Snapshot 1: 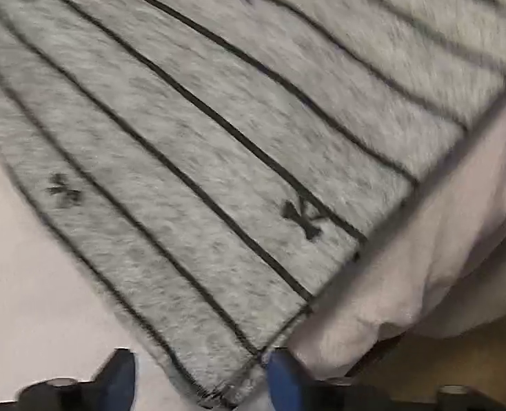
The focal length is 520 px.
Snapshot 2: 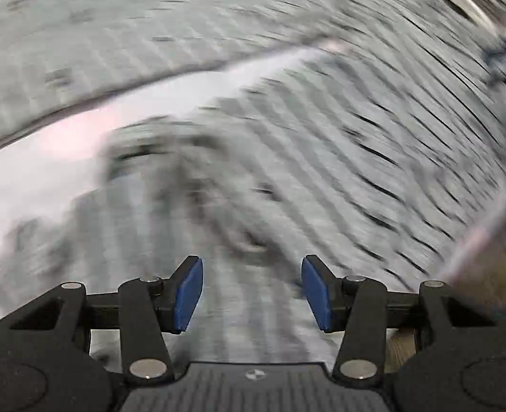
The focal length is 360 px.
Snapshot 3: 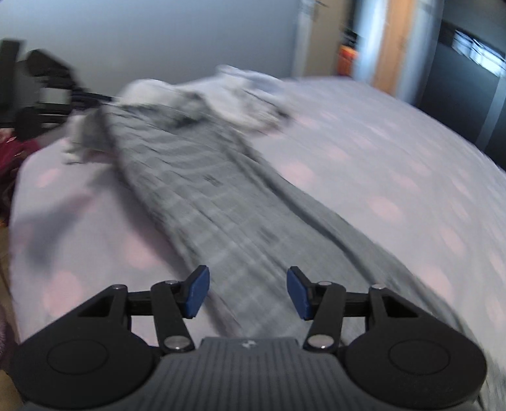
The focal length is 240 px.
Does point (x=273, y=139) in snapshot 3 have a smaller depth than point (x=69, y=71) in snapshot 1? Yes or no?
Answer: No
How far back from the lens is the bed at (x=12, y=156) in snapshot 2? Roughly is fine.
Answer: About 248 mm
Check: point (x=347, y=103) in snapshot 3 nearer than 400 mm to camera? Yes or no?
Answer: No
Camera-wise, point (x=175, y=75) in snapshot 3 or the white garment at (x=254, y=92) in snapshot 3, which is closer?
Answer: The white garment at (x=254, y=92) in snapshot 3
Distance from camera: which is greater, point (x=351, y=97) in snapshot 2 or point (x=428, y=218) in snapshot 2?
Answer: Point (x=351, y=97) in snapshot 2
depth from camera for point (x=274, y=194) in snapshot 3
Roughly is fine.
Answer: About 397 mm
